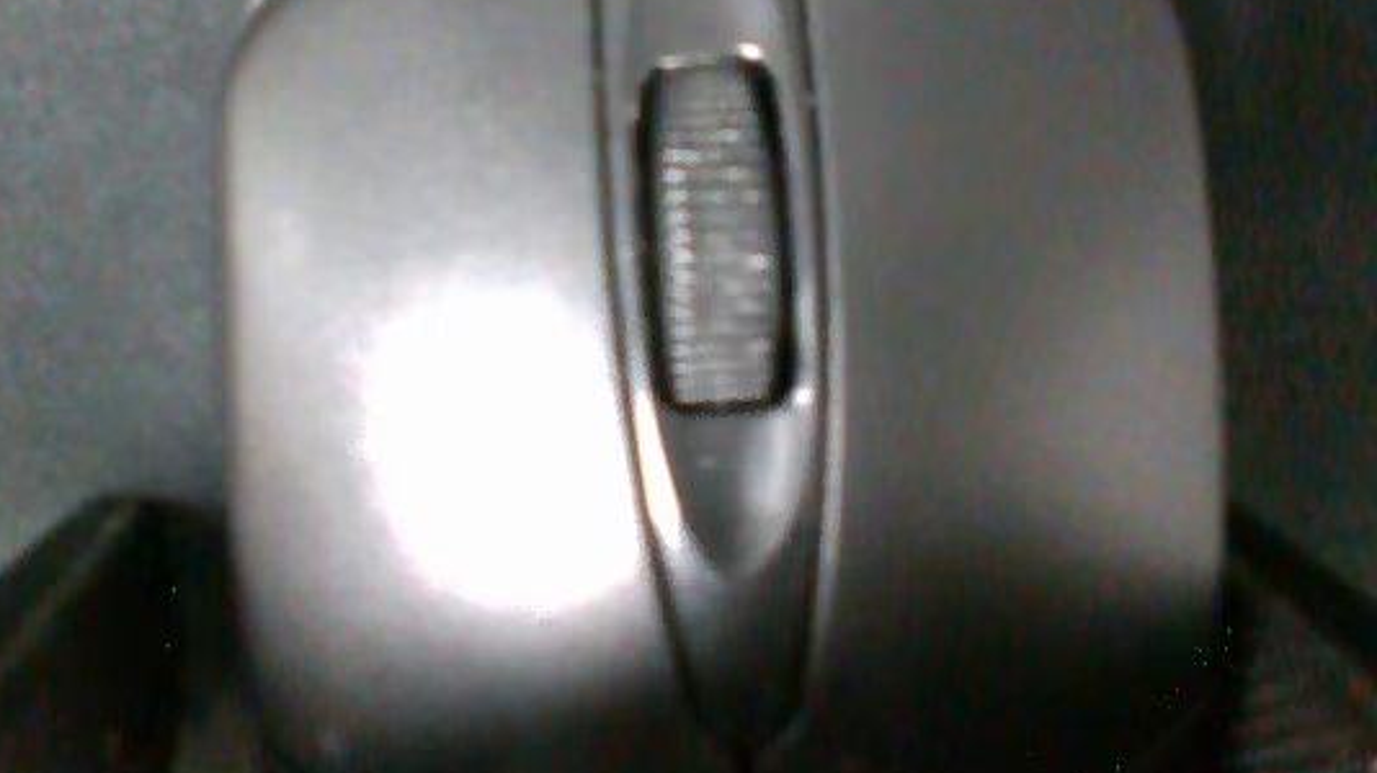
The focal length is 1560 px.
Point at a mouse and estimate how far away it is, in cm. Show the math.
Position in the image: (725, 369)
Opposite edges: (226, 306), (1214, 286)
Apparent size = √((1214 − 226)² + (306 − 286)²) = 988 px
Real size ≈ 5.8 cm
Depth = focal length × real size ÷ apparent size = 1560 × 5.8 ÷ 988 = 9.2 cm
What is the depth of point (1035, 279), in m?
0.090
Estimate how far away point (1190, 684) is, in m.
0.092
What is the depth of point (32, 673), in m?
0.093
